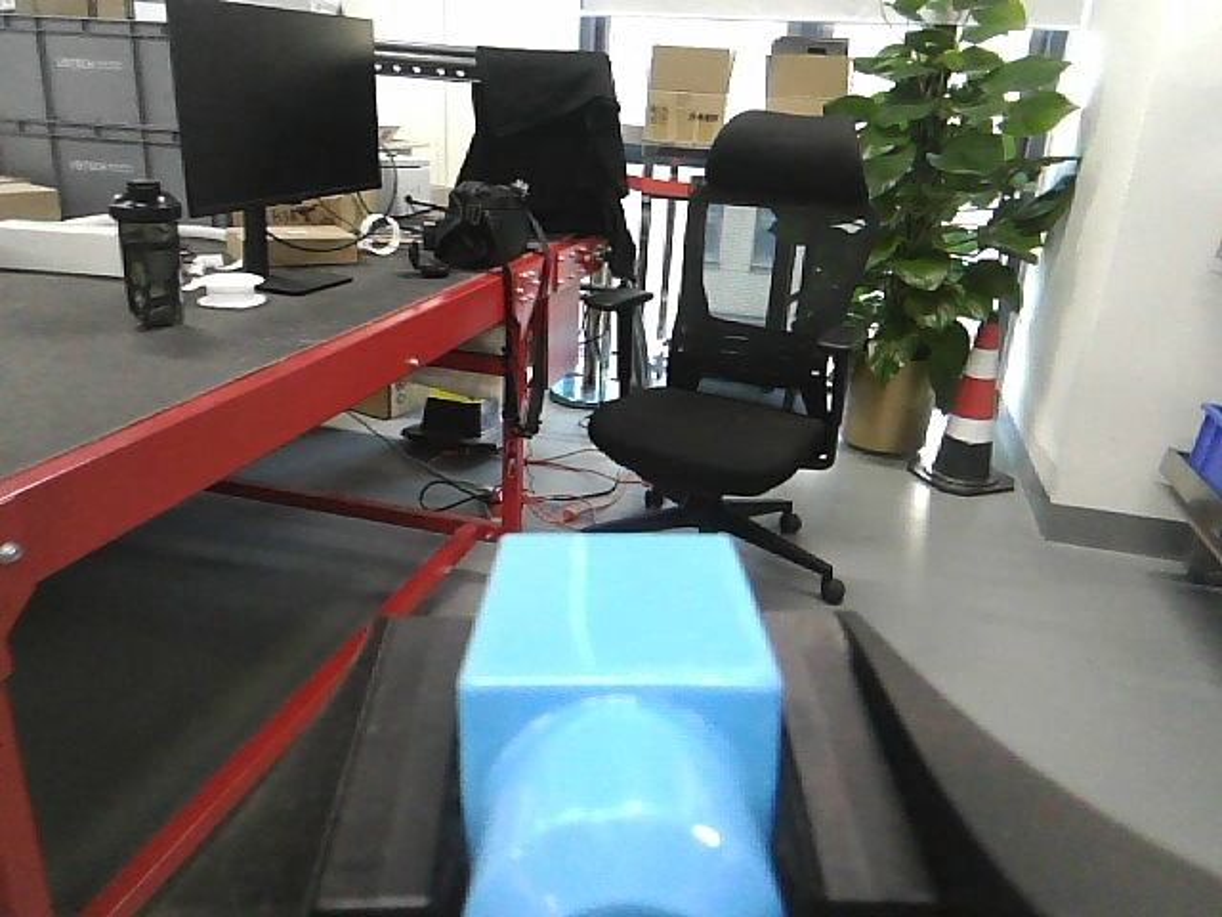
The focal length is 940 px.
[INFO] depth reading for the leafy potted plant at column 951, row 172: 2.7 meters.
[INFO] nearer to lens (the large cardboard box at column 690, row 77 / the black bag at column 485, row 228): The black bag.
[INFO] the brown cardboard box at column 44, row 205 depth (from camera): 1.9 meters.
